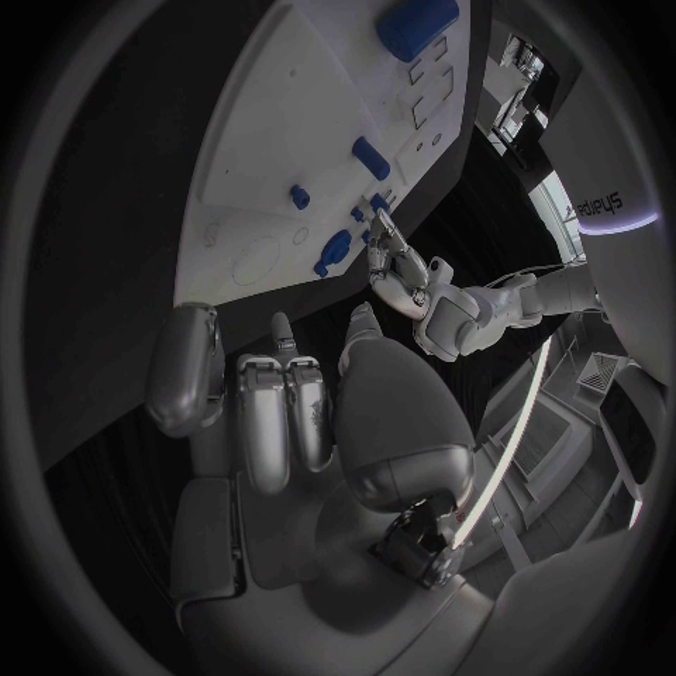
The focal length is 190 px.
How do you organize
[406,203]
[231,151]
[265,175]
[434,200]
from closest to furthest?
[231,151] → [265,175] → [406,203] → [434,200]

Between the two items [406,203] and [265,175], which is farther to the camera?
[406,203]

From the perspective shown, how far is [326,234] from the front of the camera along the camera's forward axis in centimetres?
26.5

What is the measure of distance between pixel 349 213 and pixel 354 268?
0.845 ft

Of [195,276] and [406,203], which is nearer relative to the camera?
[195,276]

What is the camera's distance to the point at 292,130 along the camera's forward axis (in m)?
0.095

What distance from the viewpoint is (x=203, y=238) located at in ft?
0.406

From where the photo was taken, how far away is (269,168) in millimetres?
108

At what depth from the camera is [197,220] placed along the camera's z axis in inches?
4.27

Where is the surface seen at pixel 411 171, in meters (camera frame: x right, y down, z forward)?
(0.135, -0.230, 0.260)

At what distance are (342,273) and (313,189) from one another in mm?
326

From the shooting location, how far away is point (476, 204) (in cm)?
103.7

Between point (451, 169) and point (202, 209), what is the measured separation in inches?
24.15

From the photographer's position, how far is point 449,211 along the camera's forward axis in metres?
1.139

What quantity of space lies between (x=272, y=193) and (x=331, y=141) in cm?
6.0

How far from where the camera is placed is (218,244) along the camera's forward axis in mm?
141

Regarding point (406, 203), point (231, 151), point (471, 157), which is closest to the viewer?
point (231, 151)

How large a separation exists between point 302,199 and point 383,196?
7.71 inches

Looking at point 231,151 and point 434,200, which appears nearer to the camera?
point 231,151

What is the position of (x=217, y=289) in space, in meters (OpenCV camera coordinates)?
(-0.127, -0.042, 0.182)

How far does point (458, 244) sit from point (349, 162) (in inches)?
55.91

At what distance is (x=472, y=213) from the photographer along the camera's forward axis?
3.503 feet

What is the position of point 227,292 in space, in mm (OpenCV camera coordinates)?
(-124, -43, 198)
